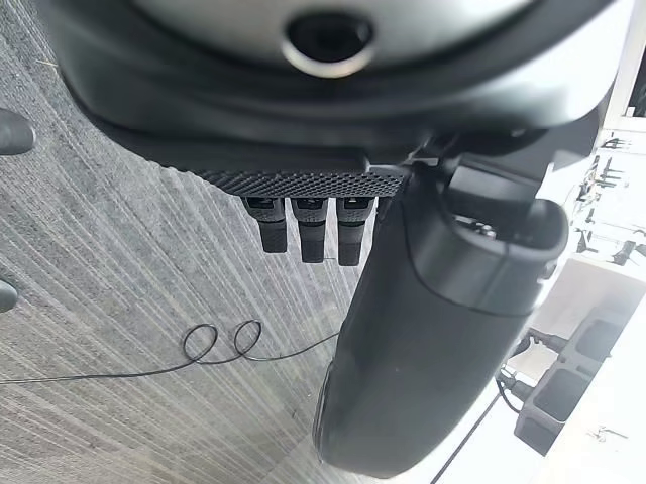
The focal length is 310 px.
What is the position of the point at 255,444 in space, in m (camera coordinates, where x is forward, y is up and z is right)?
(1.238, -0.774, -0.332)

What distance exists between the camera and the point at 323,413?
3.76 inches

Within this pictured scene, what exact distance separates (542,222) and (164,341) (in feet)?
3.002

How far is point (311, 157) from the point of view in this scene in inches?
2.45

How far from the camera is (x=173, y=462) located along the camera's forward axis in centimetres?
96.7

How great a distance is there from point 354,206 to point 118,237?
66.6 cm

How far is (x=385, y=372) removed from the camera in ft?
0.247

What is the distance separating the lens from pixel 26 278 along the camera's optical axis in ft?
1.827

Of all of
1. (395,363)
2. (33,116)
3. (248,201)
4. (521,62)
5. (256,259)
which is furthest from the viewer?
(256,259)

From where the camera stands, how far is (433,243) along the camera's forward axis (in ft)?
0.201

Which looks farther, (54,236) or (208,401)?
(208,401)

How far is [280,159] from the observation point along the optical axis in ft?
0.209

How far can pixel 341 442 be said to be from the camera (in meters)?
0.089

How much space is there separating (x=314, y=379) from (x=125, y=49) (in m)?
1.440

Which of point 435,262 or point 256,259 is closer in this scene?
point 435,262

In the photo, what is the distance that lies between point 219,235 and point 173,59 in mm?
798

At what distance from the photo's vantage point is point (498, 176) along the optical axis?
0.061m

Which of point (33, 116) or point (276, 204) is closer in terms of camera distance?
point (276, 204)

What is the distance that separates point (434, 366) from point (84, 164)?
0.711 m

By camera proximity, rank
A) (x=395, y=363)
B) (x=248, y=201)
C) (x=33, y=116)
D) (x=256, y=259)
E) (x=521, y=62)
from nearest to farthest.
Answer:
(x=521, y=62) → (x=395, y=363) → (x=248, y=201) → (x=33, y=116) → (x=256, y=259)

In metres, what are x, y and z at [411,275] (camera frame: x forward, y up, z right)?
(0.065, -0.005, 0.016)

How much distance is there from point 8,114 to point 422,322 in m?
0.707

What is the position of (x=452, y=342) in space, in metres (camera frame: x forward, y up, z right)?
(0.067, -0.020, 0.025)
